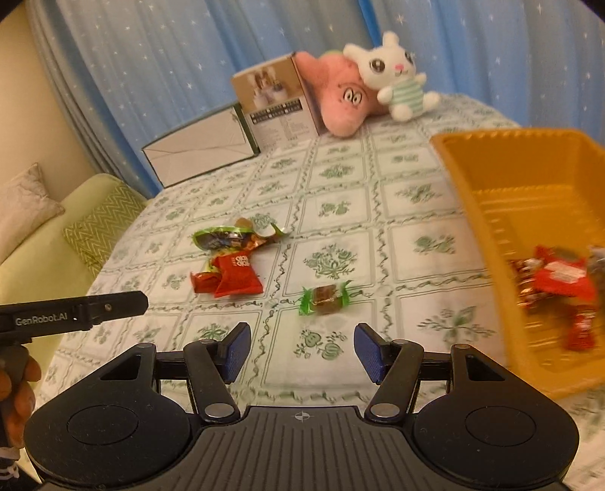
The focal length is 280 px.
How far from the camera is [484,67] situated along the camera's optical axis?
0.499 meters

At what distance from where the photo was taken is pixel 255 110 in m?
0.517

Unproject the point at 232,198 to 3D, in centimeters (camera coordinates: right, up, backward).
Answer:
(-11.1, 10.2, -44.2)

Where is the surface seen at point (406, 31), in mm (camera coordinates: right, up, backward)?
(253, 555, -478)

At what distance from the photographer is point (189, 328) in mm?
266

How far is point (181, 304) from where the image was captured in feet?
0.981

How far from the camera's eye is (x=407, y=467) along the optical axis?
3.9 centimetres

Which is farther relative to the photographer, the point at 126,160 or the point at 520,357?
the point at 126,160

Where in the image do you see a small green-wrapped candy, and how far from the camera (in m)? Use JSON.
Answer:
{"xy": [327, 298], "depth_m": 0.220}

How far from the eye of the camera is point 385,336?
193mm

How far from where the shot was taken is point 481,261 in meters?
0.206

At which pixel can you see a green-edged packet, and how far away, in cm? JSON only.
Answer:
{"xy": [235, 238], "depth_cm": 31.6}

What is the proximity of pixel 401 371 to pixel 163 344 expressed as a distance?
26.0 centimetres

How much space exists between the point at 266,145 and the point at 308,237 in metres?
0.357

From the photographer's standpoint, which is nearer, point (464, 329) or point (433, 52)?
point (464, 329)

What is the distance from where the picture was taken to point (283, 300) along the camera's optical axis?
0.253 meters

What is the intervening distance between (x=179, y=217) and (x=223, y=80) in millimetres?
613

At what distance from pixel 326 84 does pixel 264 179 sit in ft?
0.795

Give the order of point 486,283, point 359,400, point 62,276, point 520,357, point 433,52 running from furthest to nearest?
1. point 62,276
2. point 433,52
3. point 486,283
4. point 359,400
5. point 520,357

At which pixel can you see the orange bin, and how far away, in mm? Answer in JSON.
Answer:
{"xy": [529, 189], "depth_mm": 238}
